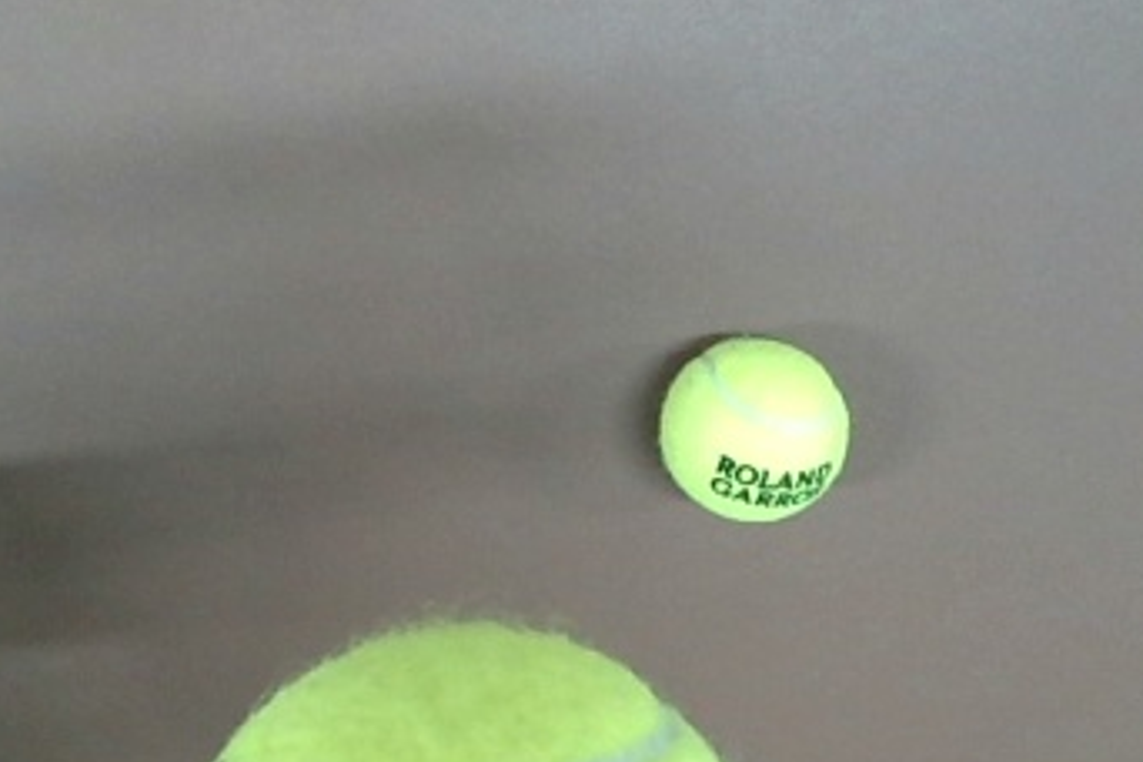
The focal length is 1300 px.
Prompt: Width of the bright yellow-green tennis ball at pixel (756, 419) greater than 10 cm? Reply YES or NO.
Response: NO.

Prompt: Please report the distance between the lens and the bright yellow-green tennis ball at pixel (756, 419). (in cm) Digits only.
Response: 44.6

